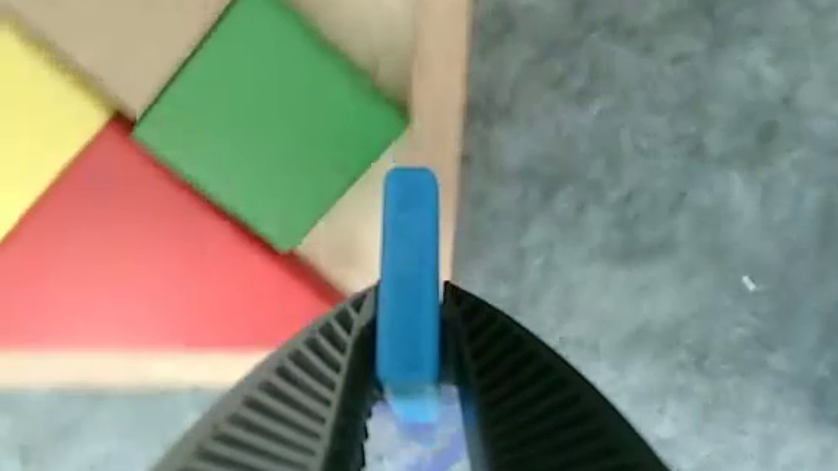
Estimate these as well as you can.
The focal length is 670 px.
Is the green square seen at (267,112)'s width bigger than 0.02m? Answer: Yes
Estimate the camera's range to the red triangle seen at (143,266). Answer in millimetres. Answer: 128mm
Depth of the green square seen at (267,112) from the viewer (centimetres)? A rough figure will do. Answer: 12cm
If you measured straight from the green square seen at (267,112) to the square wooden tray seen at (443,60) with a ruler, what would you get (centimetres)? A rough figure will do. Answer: 3cm
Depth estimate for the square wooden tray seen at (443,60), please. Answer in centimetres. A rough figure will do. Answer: 12cm
